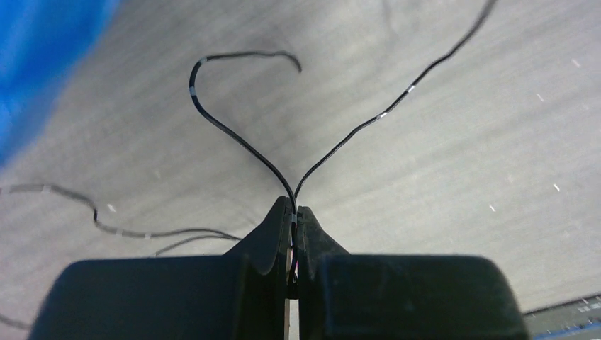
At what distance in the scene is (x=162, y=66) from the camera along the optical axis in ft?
0.363

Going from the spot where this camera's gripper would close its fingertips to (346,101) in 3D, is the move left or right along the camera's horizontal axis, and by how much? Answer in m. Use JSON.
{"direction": "right", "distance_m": 0.022}

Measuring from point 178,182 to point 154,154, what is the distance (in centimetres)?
1.9

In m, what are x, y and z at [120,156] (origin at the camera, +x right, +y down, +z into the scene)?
(-0.080, -0.006, 0.136)

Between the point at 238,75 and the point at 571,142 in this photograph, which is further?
the point at 571,142

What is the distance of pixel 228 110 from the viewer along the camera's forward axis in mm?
124

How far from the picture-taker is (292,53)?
11.1 centimetres

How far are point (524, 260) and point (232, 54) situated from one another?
24.2 cm

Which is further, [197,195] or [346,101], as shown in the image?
[197,195]

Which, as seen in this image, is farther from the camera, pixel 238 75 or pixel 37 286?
pixel 37 286

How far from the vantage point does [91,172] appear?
0.140 meters

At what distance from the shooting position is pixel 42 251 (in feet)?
0.571

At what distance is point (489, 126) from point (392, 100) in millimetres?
51

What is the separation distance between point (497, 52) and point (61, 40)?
154 mm

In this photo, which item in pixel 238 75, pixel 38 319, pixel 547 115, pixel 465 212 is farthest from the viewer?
pixel 465 212

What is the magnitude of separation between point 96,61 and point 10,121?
0.046m

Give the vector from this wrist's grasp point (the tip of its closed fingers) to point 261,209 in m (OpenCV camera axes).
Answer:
(-0.018, 0.002, 0.015)

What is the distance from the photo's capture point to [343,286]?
1.27 inches

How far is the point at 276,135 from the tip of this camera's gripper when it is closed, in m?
0.038

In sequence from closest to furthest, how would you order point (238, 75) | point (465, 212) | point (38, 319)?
1. point (38, 319)
2. point (238, 75)
3. point (465, 212)

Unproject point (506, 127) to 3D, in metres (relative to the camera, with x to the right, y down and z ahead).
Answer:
(0.095, -0.020, 0.140)

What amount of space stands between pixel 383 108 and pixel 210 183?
0.288 feet

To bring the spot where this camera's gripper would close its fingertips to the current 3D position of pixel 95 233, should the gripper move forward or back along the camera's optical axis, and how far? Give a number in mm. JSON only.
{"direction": "forward", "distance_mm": 18}

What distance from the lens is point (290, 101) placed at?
4.88 inches

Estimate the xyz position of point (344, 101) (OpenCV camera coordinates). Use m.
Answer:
(0.018, -0.028, 0.126)

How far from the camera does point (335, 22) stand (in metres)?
0.105

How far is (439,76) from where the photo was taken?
0.121m
